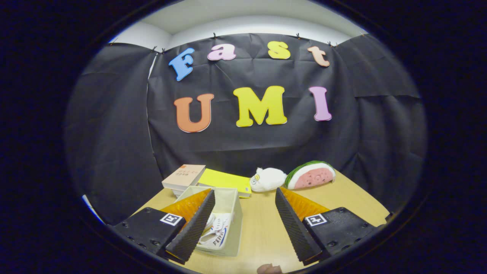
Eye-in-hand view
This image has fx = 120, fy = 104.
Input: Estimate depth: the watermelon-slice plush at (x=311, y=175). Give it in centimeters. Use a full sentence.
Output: The distance from the camera to the watermelon-slice plush at (x=311, y=175) is 53.1 centimeters.
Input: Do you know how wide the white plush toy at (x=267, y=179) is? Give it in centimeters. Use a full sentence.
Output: Width-wise, the white plush toy at (x=267, y=179) comes in at 18.0 centimeters.
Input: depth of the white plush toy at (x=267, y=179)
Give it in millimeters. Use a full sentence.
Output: Along the camera's viewing axis, the white plush toy at (x=267, y=179) is 553 millimeters out.
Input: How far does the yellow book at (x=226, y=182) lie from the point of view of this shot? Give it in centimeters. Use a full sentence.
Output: From the lens, the yellow book at (x=226, y=182) is about 56.8 centimeters away.
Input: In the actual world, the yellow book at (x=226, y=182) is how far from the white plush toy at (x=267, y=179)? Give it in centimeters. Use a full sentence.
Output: The Euclidean distance from the yellow book at (x=226, y=182) to the white plush toy at (x=267, y=179) measures 20.1 centimeters.
